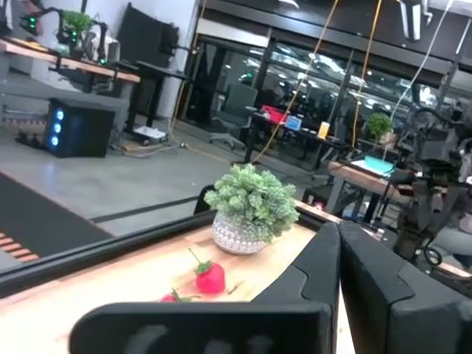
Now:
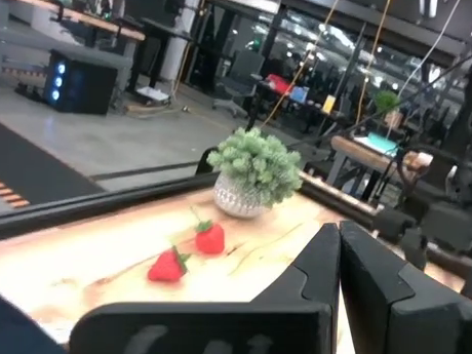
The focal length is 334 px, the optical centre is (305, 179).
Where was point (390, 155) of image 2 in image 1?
[387, 176]
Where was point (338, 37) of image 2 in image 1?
[328, 64]
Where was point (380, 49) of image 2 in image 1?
[369, 73]
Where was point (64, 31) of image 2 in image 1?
[62, 79]
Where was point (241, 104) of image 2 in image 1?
[238, 136]
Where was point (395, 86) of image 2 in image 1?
[388, 107]
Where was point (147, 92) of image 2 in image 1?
[144, 132]
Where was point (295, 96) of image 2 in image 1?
[290, 125]
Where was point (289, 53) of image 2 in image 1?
[282, 83]
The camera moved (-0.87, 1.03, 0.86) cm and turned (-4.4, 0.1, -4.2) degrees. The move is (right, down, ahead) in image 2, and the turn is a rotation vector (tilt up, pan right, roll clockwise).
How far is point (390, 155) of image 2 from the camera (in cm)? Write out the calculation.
In image 1: (387, 176)
Lens distortion: small
With the camera's turn undone = (387, 176) rotated by (4.4, -0.1, 4.2) degrees = (388, 156)
Shift in x = 388 − 390 = -2 px, too small to triangulate
Depth by eye ≈ 227.6 cm
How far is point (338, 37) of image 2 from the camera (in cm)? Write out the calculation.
In image 1: (328, 64)
Lens distortion: small
With the camera's turn undone = (328, 64) rotated by (4.4, -0.1, 4.2) degrees = (338, 37)
Shift in x = 338 − 338 = 0 px, too small to triangulate
Depth by eye ≈ 450.8 cm
